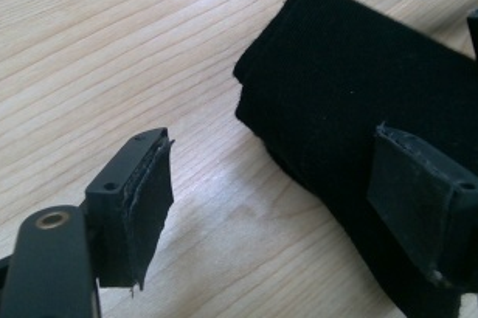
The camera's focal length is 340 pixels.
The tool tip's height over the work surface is 1.0 inches.
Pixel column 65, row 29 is 0.0 inches above the work surface.
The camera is 5.2 inches above the work surface.
